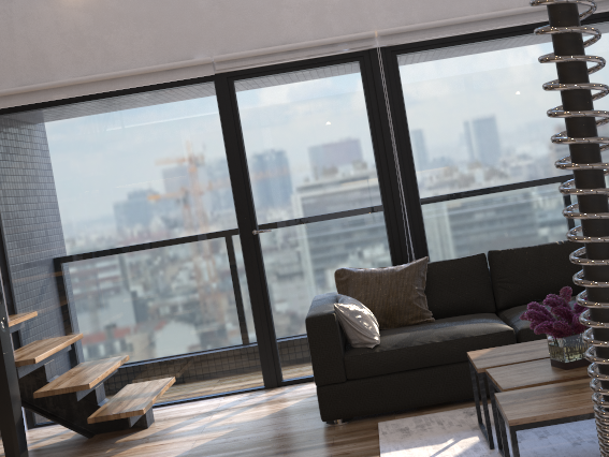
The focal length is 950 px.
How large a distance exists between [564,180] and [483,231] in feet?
2.03

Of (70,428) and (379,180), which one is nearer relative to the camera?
(70,428)

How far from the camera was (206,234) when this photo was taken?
6.19 metres

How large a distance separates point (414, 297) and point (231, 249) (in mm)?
1380

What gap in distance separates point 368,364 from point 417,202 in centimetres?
156

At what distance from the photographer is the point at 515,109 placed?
19.9 feet

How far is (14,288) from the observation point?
6.28 m

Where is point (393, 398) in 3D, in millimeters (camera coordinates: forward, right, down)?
(4867, 457, 869)

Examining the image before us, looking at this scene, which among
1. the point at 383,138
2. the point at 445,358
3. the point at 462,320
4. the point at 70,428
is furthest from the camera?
the point at 383,138

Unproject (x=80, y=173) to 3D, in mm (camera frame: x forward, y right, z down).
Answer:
(6219, -1427, -356)

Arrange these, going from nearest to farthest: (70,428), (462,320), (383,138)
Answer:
1. (462,320)
2. (70,428)
3. (383,138)

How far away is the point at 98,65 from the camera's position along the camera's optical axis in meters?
6.12

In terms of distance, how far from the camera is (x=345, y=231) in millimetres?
6150

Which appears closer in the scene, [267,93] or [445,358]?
[445,358]

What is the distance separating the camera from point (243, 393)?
6204mm

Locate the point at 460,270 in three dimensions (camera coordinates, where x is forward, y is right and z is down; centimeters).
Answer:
(555, 92, 25)

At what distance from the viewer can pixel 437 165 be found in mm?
6098

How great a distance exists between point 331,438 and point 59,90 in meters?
2.91

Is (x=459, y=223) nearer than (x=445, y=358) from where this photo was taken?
No

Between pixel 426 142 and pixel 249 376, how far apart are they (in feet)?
6.21

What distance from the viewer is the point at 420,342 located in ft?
16.0

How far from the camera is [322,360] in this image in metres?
4.88

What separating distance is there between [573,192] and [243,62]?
229 inches
